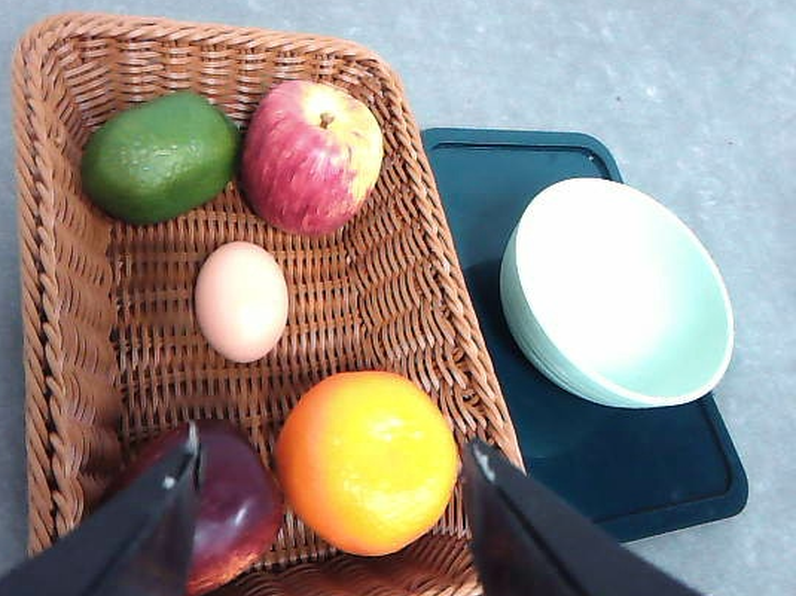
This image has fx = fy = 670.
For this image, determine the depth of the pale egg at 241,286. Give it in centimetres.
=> about 31.2 centimetres
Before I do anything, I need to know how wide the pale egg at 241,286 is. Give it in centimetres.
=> about 4.3 centimetres
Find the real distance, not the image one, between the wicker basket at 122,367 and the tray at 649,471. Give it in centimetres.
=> about 30.3 centimetres
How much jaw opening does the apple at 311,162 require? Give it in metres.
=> about 0.067 metres
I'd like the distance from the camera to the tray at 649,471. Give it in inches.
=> about 15.7 inches
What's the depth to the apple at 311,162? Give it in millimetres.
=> about 320 millimetres
